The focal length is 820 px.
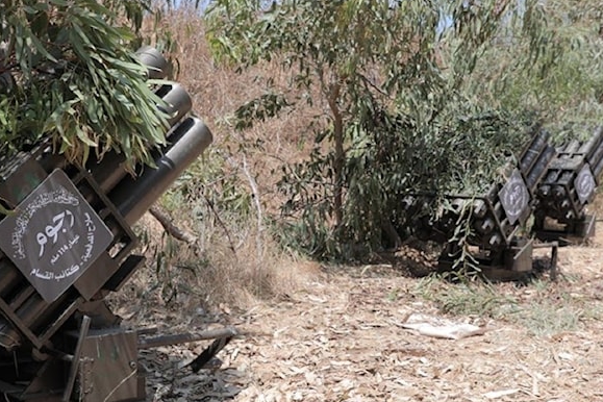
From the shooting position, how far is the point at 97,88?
3.47 metres

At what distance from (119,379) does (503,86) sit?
19.6ft

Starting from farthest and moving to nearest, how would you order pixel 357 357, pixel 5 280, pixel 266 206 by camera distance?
pixel 266 206 > pixel 357 357 > pixel 5 280

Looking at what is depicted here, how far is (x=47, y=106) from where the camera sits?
3476 millimetres

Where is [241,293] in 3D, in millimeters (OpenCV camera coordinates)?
(-496, 756, 6673)

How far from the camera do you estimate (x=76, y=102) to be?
11.4 feet

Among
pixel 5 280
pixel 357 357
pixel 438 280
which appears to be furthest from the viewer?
pixel 438 280

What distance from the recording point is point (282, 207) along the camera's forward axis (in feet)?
28.7

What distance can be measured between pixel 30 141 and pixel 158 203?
4.07 meters

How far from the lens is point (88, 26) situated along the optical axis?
360 cm

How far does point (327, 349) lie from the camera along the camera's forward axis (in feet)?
18.5

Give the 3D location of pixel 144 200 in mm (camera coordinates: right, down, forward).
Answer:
(-762, -2, 3953)

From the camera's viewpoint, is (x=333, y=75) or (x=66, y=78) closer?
(x=66, y=78)

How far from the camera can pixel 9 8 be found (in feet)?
11.7

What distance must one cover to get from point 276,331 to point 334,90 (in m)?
3.27

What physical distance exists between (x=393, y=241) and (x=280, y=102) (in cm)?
193

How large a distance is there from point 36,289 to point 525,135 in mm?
6041

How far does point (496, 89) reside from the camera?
28.5 ft

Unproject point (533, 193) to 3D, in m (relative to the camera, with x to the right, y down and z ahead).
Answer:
(2.29, -0.07, 8.13)

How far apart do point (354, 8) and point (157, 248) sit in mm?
2714

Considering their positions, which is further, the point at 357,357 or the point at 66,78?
the point at 357,357

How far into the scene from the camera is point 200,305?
6432 millimetres

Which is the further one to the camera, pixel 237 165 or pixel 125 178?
pixel 237 165
